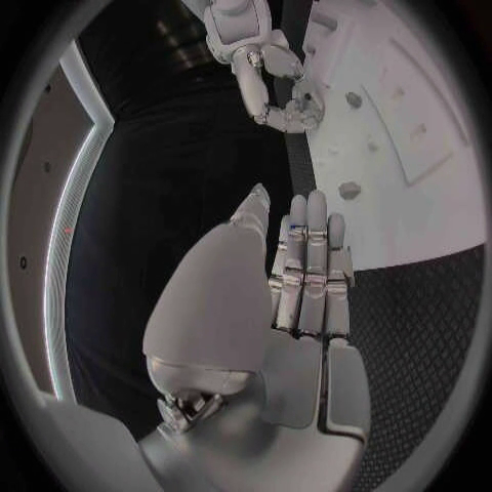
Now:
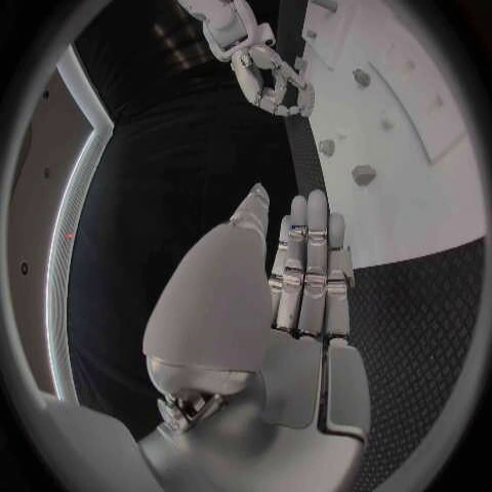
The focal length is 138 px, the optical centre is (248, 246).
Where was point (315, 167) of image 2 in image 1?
[309, 177]
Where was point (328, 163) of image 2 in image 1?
[321, 175]
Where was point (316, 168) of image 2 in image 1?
[310, 178]
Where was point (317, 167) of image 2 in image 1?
[311, 177]
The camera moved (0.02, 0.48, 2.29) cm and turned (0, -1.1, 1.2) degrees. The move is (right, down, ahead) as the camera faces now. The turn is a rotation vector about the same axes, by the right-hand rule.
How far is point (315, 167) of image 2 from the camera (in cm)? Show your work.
In image 1: (309, 177)
Lens distortion: too large to triangulate
Depth by eye ≈ 25.4 cm
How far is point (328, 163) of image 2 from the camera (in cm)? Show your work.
In image 1: (321, 175)
Lens distortion: too large to triangulate
Depth by eye ≈ 19.3 cm
